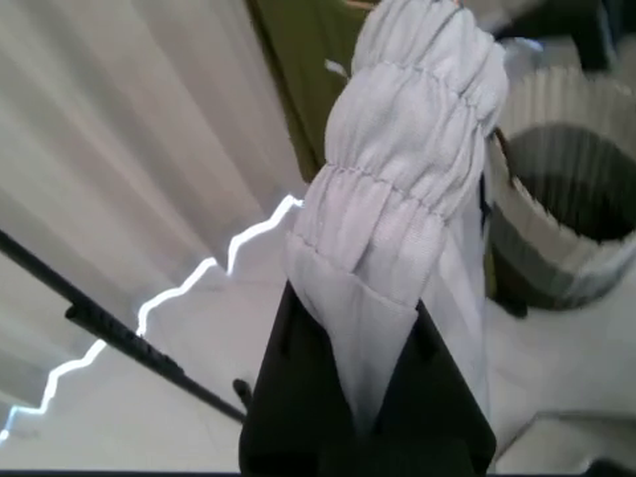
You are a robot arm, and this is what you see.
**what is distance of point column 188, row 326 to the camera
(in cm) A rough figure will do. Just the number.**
149

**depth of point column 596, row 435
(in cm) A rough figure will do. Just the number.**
75

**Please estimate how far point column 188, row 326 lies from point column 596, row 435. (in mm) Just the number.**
1191

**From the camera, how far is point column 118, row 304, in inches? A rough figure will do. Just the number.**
58

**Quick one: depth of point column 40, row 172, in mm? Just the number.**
1118

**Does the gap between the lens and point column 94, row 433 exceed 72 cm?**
yes

